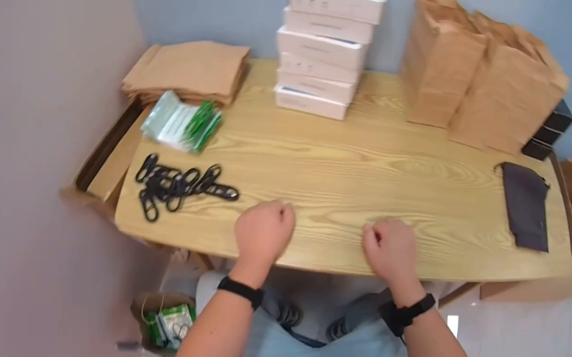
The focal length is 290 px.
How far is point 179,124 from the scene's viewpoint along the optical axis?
2.155ft

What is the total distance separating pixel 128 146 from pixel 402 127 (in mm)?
695

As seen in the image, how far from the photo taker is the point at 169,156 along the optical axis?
2.036 feet

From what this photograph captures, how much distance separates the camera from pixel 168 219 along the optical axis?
0.548 metres

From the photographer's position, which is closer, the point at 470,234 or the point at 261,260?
the point at 261,260

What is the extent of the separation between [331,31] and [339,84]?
131 mm

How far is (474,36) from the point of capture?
1.454 feet

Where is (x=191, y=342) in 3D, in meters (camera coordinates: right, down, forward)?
(-0.140, 0.241, 0.354)

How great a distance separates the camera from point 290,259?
1.671ft

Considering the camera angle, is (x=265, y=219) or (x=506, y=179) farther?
(x=506, y=179)

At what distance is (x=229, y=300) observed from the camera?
15.99 inches

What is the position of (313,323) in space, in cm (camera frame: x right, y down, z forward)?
(11.8, 62.4, 111.6)

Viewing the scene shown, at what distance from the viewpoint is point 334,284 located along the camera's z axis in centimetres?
114.7

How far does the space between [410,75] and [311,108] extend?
0.286 meters

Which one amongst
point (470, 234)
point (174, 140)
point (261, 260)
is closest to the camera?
point (261, 260)

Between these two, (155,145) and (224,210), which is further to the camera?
(155,145)

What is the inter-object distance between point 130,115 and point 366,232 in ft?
2.511

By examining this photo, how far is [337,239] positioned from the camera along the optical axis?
0.529 metres

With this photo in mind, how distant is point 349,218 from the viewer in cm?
55.1

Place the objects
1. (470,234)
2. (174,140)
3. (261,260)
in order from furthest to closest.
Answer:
1. (174,140)
2. (470,234)
3. (261,260)

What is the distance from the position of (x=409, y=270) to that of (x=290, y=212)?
0.788 feet

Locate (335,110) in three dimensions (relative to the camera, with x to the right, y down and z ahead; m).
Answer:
(0.119, -0.163, 0.666)

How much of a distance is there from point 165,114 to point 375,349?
0.738 meters
